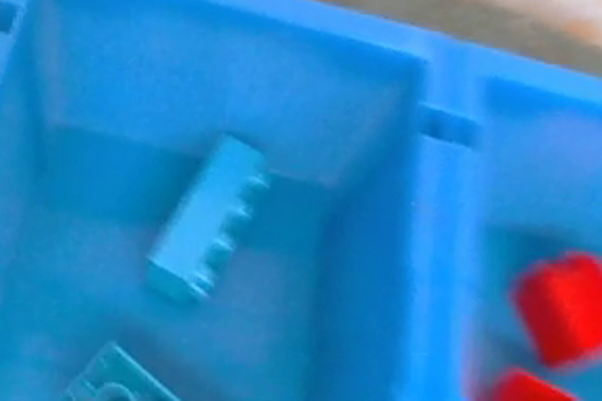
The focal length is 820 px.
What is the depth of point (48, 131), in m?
0.338
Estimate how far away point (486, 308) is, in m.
0.369
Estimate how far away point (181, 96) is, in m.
0.323
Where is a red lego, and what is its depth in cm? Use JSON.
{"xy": [571, 304], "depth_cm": 34.6}
